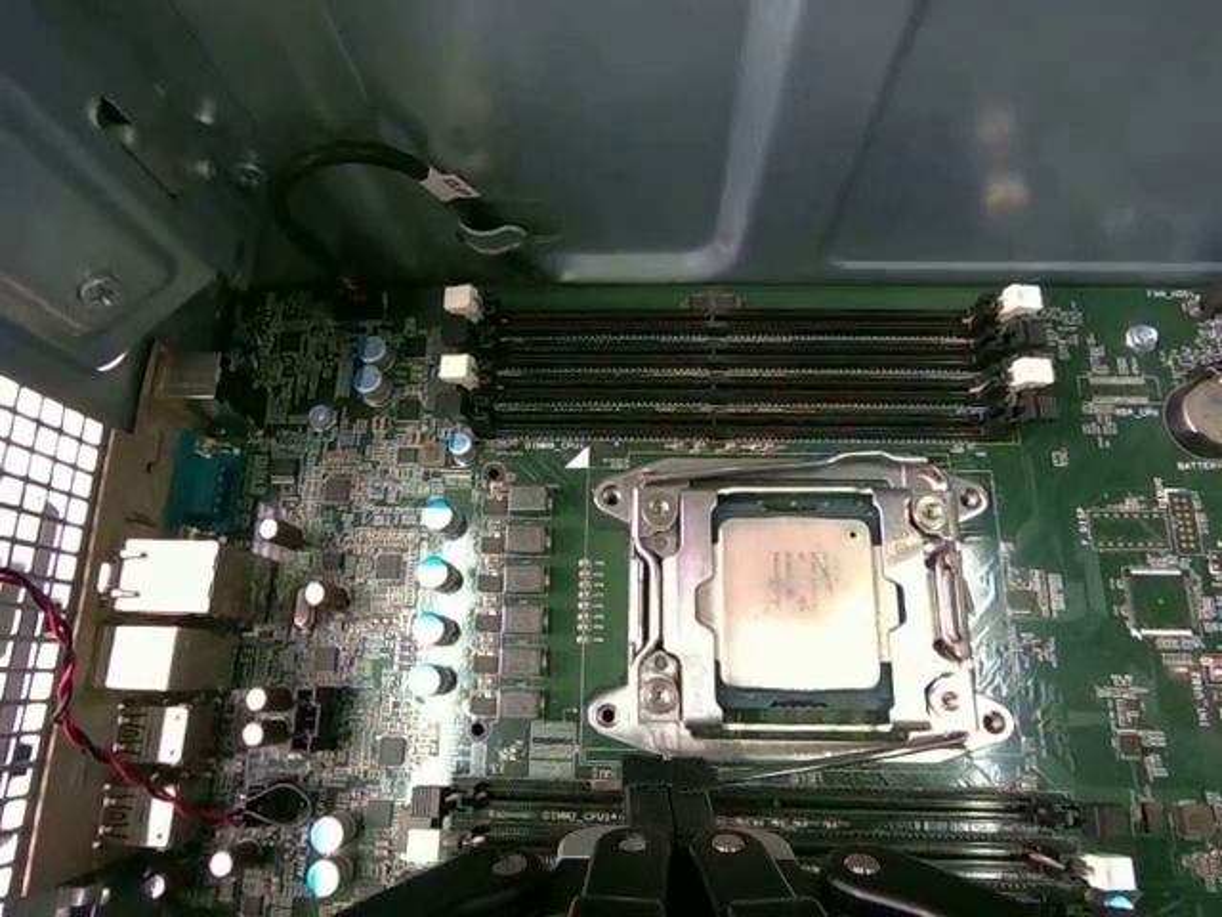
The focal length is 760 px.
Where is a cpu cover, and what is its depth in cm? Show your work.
Pixel: (659, 633)
Opposite edges: (791, 460), (801, 763)
Span in the image = √((801 − 791)² + (763 − 460)²) = 303 px
Actual span ≈ 7.6 cm
Depth = focal length × actual span / span in the image = 760 × 7.6 / 303 = 19.1 cm
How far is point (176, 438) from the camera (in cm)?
19.7
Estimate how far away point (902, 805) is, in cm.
17.7
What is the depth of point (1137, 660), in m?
0.186
